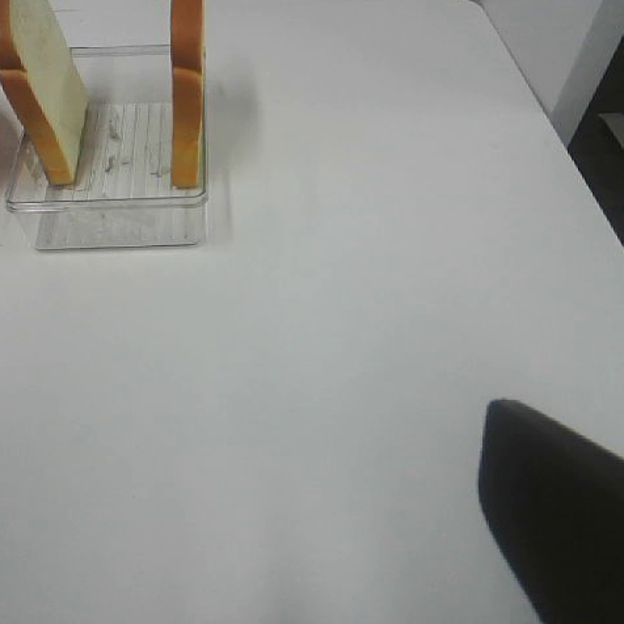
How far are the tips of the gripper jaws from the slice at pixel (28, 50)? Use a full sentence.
Distance from the claw tips to the slice at pixel (28, 50) is estimated at 14.3 inches.

